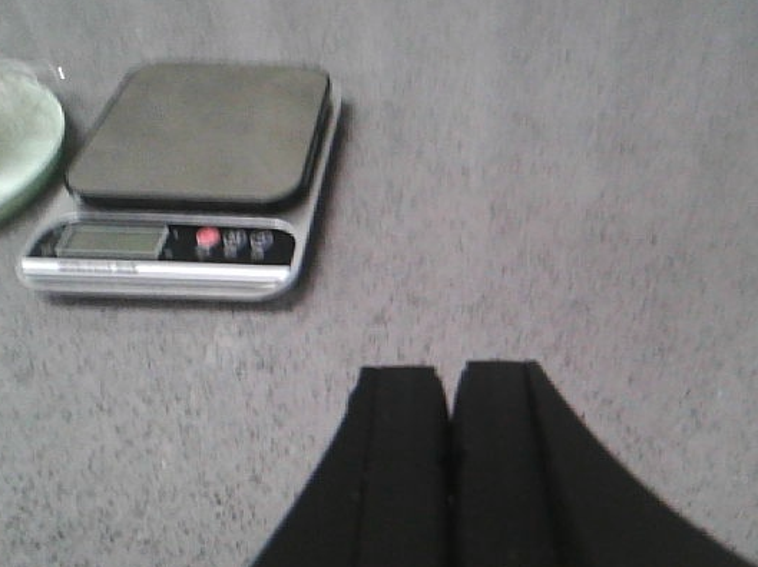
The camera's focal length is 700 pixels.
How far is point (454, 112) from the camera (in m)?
0.507
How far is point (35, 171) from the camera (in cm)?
43.7
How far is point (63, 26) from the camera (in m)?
0.590
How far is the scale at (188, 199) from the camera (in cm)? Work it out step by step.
Physical span ≈ 14.2 cm
Edge pixels: (66, 176), (321, 185)
Span in pixels = √((321 - 66)² + (185 - 176)²) = 255 px
Distance from the camera = focal length · physical span / span in pixels = 700 · 14.2 / 255 = 39.0 cm
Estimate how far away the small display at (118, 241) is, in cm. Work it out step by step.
Physical span ≈ 5.6 cm
Edge pixels: (60, 240), (164, 242)
Span in pixels = √((164 - 60)² + (242 - 240)²) = 104 px
Distance from the camera = focal length · physical span / span in pixels = 700 · 5.6 / 104 = 37.7 cm
